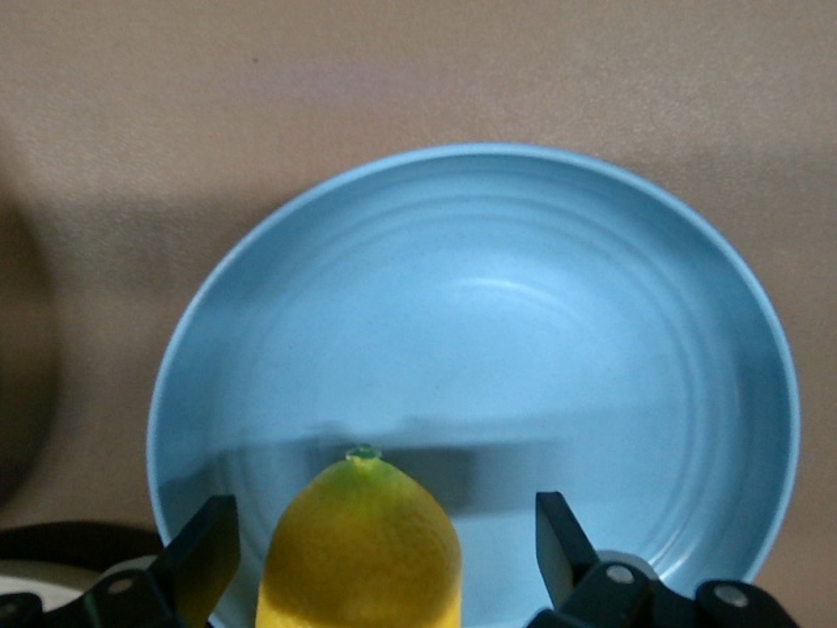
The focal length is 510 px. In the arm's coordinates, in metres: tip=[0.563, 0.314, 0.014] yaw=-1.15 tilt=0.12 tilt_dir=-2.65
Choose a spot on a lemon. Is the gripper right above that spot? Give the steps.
Lemon: at (362, 550)
Going straight down, the gripper lands at: (388, 500)
Gap right in the picture ≈ -0.004 m
Gap up in the picture ≈ 0.010 m (measured parallel to the ground, though from here the point appears below the landing spot)
Picture right, in the arm's axes = (cos(yaw), sin(yaw)) = (cos(-1.15), sin(-1.15)) = (0.408, -0.913)
Picture up, in the arm's axes = (-sin(yaw), cos(yaw)) = (0.913, 0.408)
Move = gap right × picture right + gap up × picture up = -0.004 × (0.408, -0.913) + 0.010 × (0.913, 0.408) = (0.007, 0.008) m
Goal = tip + move = (0.563, 0.314) + (0.007, 0.008) = (0.570, 0.322) m
Distance to move = √(0.007² + 0.008²) = 0.011 m
Lined up (within 0.02 m)? 0.011 < 0.02, so yes
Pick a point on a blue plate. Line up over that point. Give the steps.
Blue plate: at (523, 288)
Going straight down, the gripper lands at: (388, 500)
Gap right in the picture ≈ 0.044 m
Gap up in the picture ≈ 0.067 m
Picture right, in the arm's axes = (cos(yaw), sin(yaw)) = (cos(-1.15), sin(-1.15)) = (0.408, -0.913)
Picture up, in the arm's axes = (-sin(yaw), cos(yaw)) = (0.913, 0.408)
Move = gap right × picture right + gap up × picture up = 0.044 × (0.408, -0.913) + 0.067 × (0.913, 0.408) = (0.079, -0.013) m
Goal = tip + move = (0.563, 0.314) + (0.079, -0.013) = (0.642, 0.301) m
Distance to move = √(0.079² + (-0.013)²) = 0.080 m
Already lined up (within 0.02 m)? 0.080 ≥ 0.02, so no
